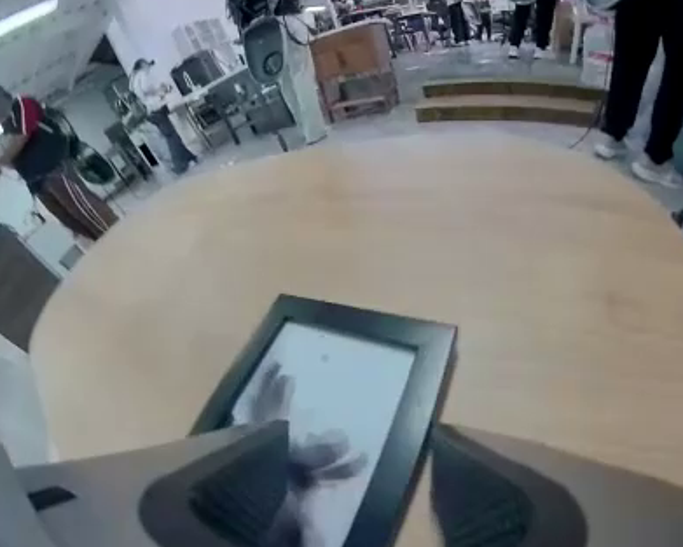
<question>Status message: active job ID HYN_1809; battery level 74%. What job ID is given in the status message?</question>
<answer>HYN_1809</answer>
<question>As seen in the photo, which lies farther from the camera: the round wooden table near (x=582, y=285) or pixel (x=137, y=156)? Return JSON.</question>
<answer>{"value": "pixel (x=137, y=156)"}</answer>
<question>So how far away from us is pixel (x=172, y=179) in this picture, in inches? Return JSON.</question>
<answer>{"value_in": 116.1}</answer>
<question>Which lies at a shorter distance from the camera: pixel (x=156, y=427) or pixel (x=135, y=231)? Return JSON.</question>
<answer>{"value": "pixel (x=156, y=427)"}</answer>
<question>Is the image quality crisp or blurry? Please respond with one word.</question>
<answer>Blurry</answer>
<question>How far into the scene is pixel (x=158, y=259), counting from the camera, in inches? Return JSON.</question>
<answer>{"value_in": 12.8}</answer>
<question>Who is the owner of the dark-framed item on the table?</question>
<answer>The photo cannot show that.</answer>
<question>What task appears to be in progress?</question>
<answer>Picking up or placing a framed item.</answer>
